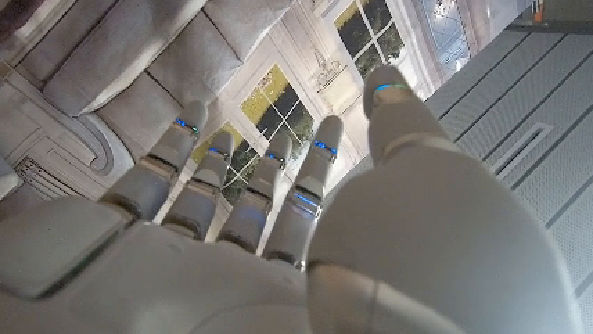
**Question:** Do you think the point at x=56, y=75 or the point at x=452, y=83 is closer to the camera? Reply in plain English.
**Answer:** The point at x=56, y=75 is in front.

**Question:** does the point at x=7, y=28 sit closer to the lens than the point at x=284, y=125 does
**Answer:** yes

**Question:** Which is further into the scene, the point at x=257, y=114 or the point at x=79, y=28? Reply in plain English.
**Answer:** I'd go with the point at x=257, y=114.

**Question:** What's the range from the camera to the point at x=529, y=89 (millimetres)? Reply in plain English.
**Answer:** Depth: 1863 mm.

